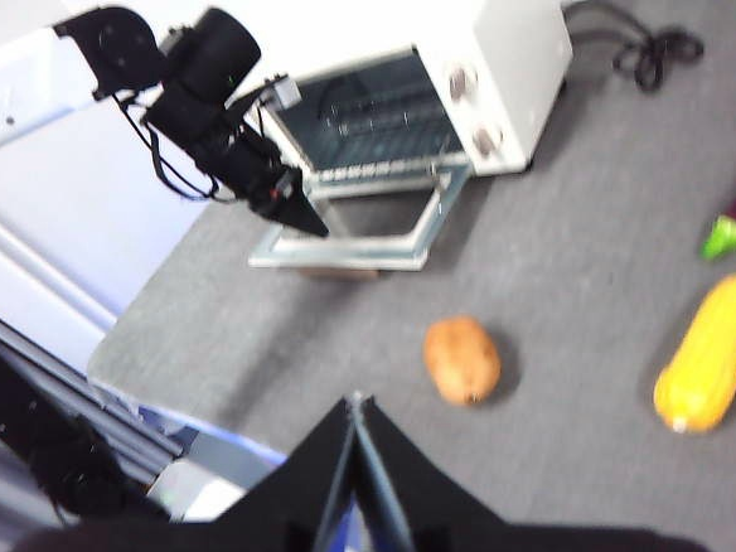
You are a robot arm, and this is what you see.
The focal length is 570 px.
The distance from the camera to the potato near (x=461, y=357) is 49cm.
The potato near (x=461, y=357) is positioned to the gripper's right.
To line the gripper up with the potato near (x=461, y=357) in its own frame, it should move 9cm right and 15cm down.
